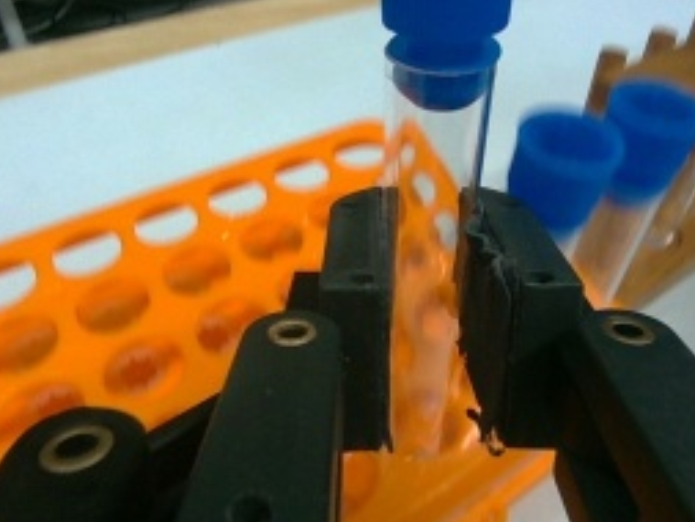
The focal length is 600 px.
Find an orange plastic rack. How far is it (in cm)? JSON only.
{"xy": [92, 314], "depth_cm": 15.0}
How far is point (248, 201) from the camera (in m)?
0.189
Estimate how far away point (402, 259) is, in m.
0.080
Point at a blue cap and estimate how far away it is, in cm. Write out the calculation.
Pixel: (657, 116)
Endpoints: (657, 81), (657, 193)
Apparent span = 193 - 81 = 112 px
Actual span ≈ 2.0 cm
Distance = focal length * actual span / apparent span = 600 * 2.0 / 112 = 10.7 cm
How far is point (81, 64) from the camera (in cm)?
37.8
